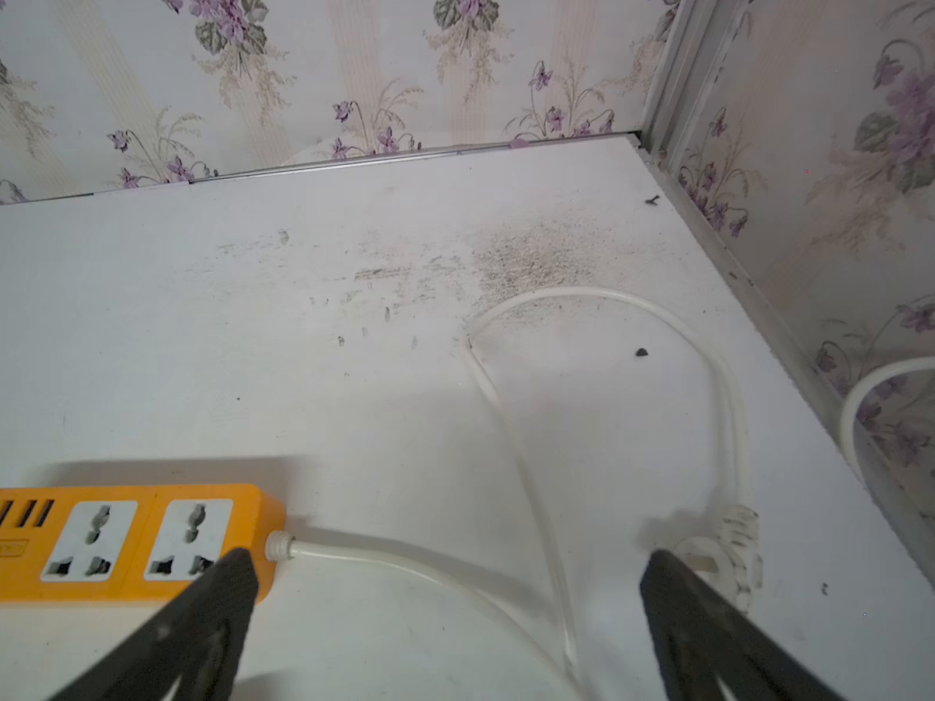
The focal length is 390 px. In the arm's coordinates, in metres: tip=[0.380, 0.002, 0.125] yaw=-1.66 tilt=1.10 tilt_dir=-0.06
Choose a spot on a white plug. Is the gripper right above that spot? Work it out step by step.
White plug: pixel (727, 552)
Going straight down, the gripper lands at: (451, 618)
Gap right in the image ≈ 0.131 m
Gap up in the image ≈ 0.025 m
Image right, in the arm's axes = (cos(yaw), sin(yaw)) = (cos(-1.66), sin(-1.66)) = (-0.089, -0.996)
Image up, in the arm's axes = (-sin(yaw), cos(yaw)) = (0.996, -0.089)
Move = gap right * image right + gap up * image up = 0.131 * (-0.089, -0.996) + 0.025 * (0.996, -0.089) = (0.013, -0.133) m
New position = tip + move = (0.380, 0.002) + (0.013, -0.133) = (0.393, -0.131) m
Distance to move = sqrt(0.013^2 + (-0.133)^2) = 0.134 m
Lined up (within 0.02 m)? 0.134 >= 0.02, so no
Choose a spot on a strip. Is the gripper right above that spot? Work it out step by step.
Strip: pixel (15, 547)
Going straight down, the gripper lands at: (451, 618)
Gap right in the image ≈ -0.213 m
Gap up in the image ≈ 0.023 m
Image right, in the arm's axes = (cos(yaw), sin(yaw)) = (cos(-1.66), sin(-1.66)) = (-0.089, -0.996)
Image up, in the arm's axes = (-sin(yaw), cos(yaw)) = (0.996, -0.089)
Move = gap right * image right + gap up * image up = -0.213 * (-0.089, -0.996) + 0.023 * (0.996, -0.089) = (0.042, 0.210) m
New position = tip + move = (0.380, 0.002) + (0.042, 0.210) = (0.422, 0.212) m
Distance to move = sqrt(0.042^2 + 0.210^2) = 0.214 m
Lined up (within 0.02 m)? 0.214 >= 0.02, so no
